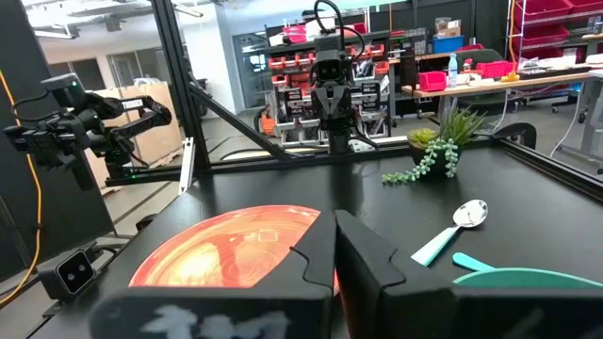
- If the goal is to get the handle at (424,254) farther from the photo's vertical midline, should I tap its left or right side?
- left
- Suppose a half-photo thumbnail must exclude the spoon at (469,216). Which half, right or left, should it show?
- left
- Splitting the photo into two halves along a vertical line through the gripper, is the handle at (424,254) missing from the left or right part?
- left
